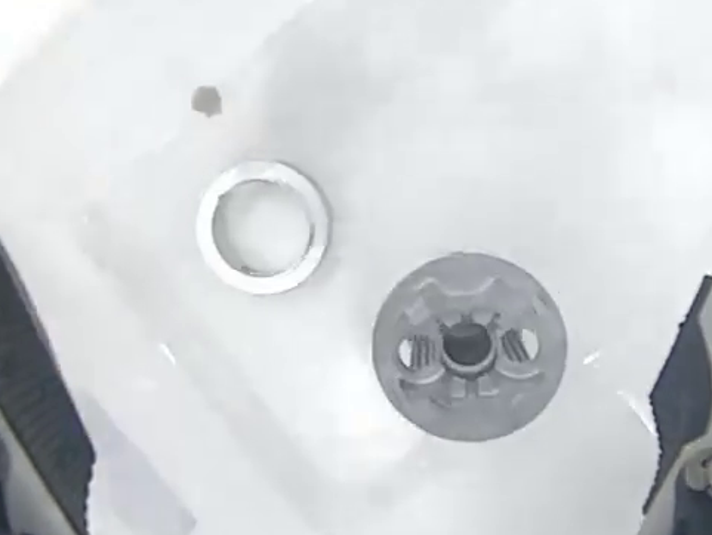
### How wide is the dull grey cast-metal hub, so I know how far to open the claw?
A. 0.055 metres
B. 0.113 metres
A.

